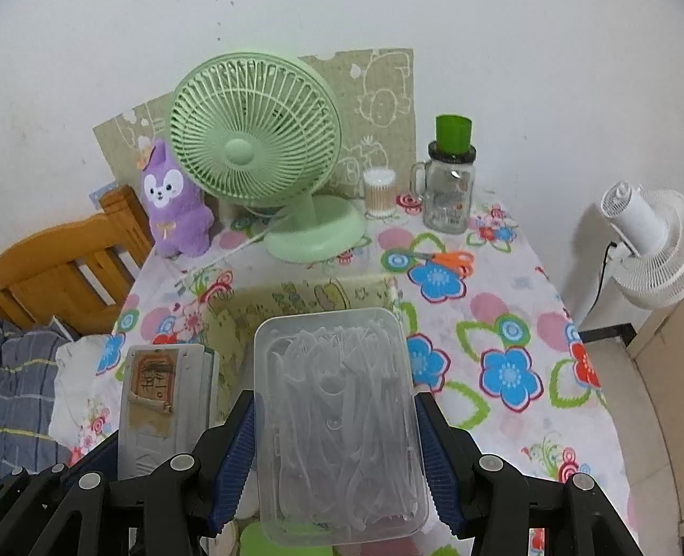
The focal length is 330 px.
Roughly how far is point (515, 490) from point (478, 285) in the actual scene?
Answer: Looks like 40.5 centimetres.
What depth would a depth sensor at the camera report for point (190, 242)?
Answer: 54.6 centimetres.
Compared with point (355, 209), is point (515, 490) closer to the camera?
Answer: Yes
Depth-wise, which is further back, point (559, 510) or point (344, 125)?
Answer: Point (344, 125), it's more distant.
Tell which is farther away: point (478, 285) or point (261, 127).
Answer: Point (478, 285), by depth.
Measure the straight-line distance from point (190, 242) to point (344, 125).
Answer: Around 34.1 centimetres, point to point.
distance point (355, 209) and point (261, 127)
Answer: Roughly 27.4 centimetres in a straight line.
